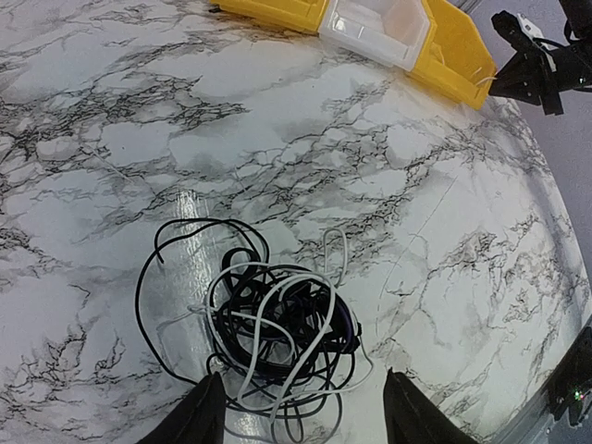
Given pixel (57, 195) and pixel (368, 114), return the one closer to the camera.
Pixel (57, 195).
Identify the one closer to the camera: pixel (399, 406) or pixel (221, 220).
Pixel (399, 406).
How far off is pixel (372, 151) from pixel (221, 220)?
Approx. 161 millimeters.
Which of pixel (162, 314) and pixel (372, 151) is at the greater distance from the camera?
Pixel (372, 151).
